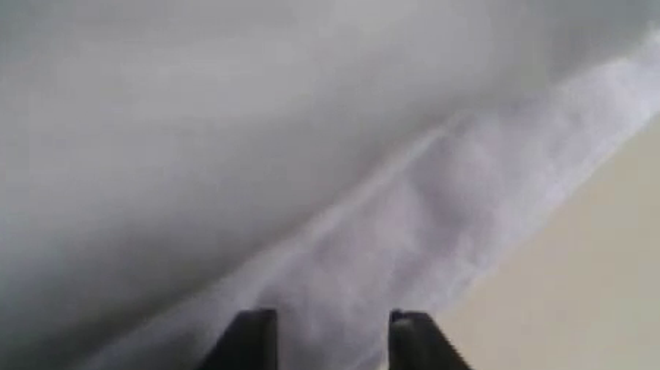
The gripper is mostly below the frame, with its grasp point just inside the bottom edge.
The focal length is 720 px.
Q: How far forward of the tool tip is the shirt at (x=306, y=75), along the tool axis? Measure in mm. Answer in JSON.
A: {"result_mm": 33}
